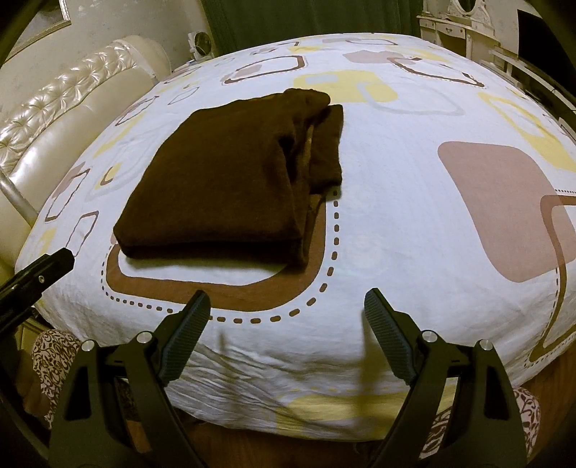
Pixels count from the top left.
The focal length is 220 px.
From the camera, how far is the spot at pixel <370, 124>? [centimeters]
23.0 cm.
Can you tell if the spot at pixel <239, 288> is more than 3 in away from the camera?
Yes.
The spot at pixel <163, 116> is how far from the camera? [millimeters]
480 mm.
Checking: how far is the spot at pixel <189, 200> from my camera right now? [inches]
6.4 in.
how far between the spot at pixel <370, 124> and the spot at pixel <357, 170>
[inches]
3.6 in.
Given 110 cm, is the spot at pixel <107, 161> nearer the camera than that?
Yes.
